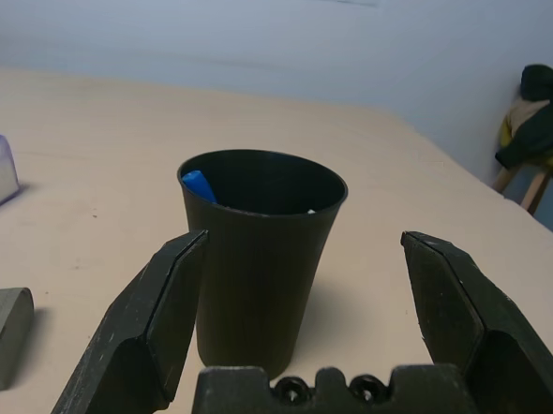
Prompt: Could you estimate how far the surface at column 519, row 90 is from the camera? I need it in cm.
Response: about 144.6 cm

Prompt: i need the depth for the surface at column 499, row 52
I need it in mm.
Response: about 1379 mm

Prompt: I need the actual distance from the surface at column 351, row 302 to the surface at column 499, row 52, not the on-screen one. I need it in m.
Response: about 1.484 m

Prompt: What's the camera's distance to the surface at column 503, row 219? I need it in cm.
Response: about 46.4 cm

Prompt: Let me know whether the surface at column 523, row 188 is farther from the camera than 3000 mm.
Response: no

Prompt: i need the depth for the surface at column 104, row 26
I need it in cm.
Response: about 127.7 cm

